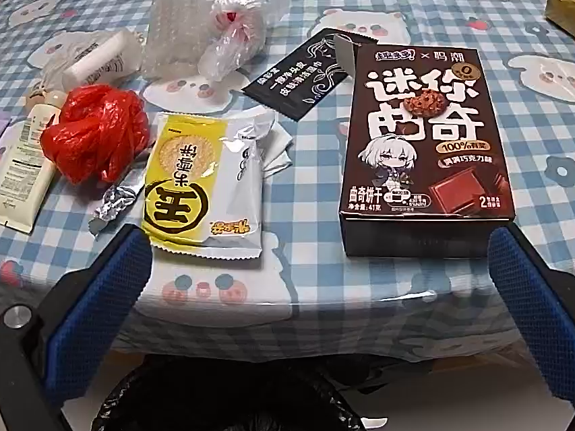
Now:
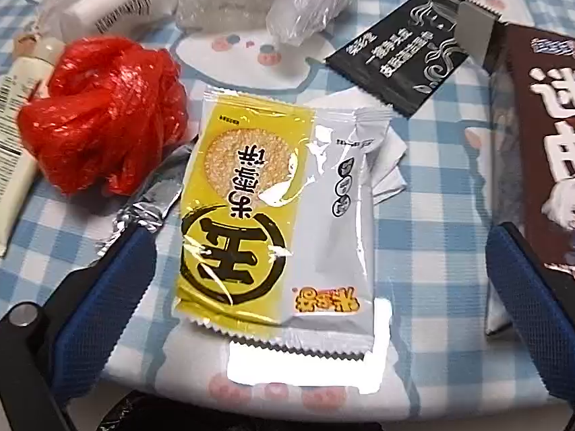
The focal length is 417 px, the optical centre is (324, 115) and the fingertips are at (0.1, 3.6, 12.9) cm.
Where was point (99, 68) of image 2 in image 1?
[91, 104]
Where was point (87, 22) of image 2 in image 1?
[81, 78]
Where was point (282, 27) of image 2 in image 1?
[207, 70]
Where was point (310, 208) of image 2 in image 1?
[223, 177]
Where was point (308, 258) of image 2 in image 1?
[221, 206]
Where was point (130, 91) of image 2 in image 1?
[111, 115]
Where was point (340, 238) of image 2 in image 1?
[240, 192]
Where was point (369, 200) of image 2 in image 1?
[258, 168]
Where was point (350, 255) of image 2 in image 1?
[246, 201]
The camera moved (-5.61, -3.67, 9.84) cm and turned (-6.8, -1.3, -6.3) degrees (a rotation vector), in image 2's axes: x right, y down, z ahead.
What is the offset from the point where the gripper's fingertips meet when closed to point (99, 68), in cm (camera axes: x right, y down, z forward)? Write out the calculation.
Match in image 1: (91, 104)
Lens distortion: significant, but it mostly cancels in the depth
With the camera's turn undone = (91, 104) rotated by (6.8, 1.3, 6.3) degrees = (105, 29)
Parallax in y = 29 - 68 = -39 px
Pixels from centre = 29 - 115 = -86 px
Depth = (focal length · move down - pixels from centre · move ahead) / parallax = (417 · (-3.67) - (-86) · 9.84) / (-39) = (-1530.39 - (-846.24)) / (-39) = -684.15 / (-39) = 17.5 cm
Right of the camera ≈ -10.6 cm
Down from the camera ≈ -2.2 cm
From the fingertips = (right, down, depth) - fingertips = (-10.6, -2.2, 17.5) - (0.1, 3.6, 12.9) = (-10.7, -5.8, 4.6) cm
Between the fingers? no
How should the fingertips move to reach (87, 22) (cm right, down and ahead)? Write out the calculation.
Match in image 1: (81, 78)
Lens distortion: significant, but it mostly cancels in the depth
With the camera's turn undone = (81, 78) rotated by (6.8, 1.3, 6.3) degrees = (97, 2)
Parallax in y = 2 - 22 = -20 px
Pixels from centre = 2 - 115 = -113 px
Depth = (focal length · move down - pixels from centre · move ahead) / parallax = (417 · (-3.67) - (-113) · 9.84) / (-20) = (-1530.39 - (-1111.92)) / (-20) = -418.47 / (-20) = 20.9 cm
Right of the camera ≈ -13.7 cm
Down from the camera ≈ -5.4 cm
From the fingertips = (right, down, depth) - fingertips = (-13.7, -5.4, 20.9) - (0.1, 3.6, 12.9) = (-13.8, -9.0, 8.0) cm
Between the fingers? no
